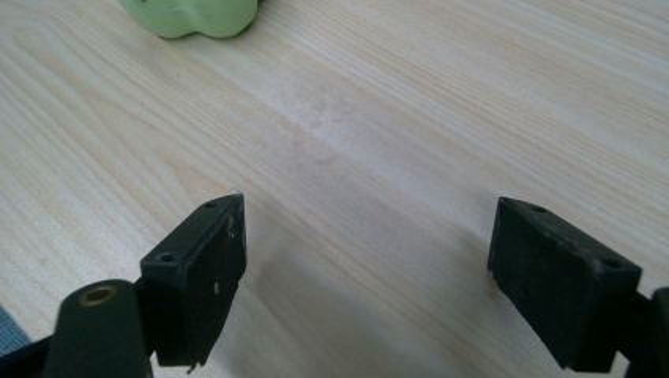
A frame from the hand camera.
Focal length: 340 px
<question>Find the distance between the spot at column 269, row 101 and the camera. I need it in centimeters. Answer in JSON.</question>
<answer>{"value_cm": 13.2}</answer>
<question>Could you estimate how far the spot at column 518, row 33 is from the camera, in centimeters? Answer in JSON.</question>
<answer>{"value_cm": 13.7}</answer>
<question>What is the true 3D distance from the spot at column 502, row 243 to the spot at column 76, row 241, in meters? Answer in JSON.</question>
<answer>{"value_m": 0.135}</answer>
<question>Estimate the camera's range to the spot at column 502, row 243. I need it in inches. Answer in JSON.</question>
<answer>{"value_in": 3.3}</answer>
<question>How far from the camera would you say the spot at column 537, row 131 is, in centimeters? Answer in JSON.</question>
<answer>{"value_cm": 12.2}</answer>
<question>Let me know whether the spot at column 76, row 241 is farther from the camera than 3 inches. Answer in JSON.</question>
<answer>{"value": true}</answer>
